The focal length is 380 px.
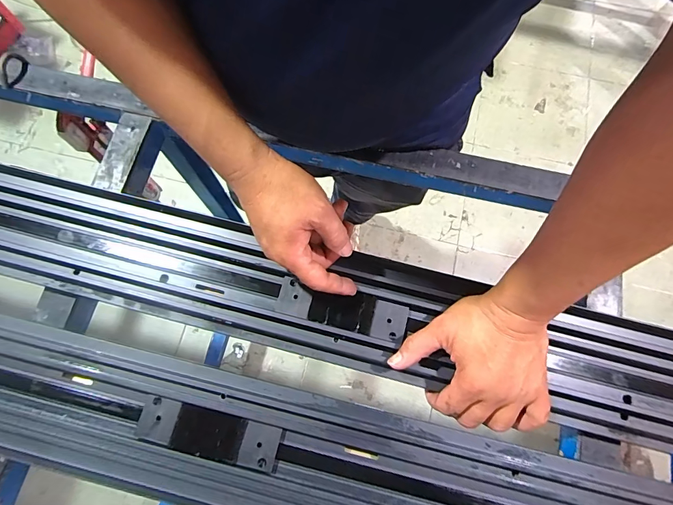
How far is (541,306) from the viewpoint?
0.330 metres

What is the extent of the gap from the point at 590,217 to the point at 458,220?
1096 millimetres

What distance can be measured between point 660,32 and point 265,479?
6.773ft

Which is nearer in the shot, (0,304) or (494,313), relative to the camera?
(494,313)

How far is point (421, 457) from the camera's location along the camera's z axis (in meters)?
0.372

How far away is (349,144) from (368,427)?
0.284m

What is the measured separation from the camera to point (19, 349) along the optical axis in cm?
40.4

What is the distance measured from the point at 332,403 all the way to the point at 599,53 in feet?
5.889

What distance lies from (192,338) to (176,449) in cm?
92.1

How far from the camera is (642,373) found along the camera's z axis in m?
0.468

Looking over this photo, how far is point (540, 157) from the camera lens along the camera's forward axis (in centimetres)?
140.6

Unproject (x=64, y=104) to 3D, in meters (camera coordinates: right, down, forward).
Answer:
(-0.381, -0.207, 0.537)

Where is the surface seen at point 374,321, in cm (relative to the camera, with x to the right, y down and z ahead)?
(4.1, 7.4, 41.0)

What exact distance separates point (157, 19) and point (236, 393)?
1.109ft

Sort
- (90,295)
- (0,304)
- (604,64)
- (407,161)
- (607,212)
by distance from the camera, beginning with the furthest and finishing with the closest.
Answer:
1. (604,64)
2. (0,304)
3. (407,161)
4. (90,295)
5. (607,212)

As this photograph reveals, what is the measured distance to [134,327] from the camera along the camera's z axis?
1.228m

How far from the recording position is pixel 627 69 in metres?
1.474

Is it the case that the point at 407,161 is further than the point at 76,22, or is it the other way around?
the point at 407,161

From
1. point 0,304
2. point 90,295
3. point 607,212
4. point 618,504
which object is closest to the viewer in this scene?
point 607,212

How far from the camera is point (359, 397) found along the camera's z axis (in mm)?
1174

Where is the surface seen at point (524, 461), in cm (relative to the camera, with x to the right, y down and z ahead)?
(18.3, 20.4, 37.5)

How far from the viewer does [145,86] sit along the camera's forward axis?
11.85 inches
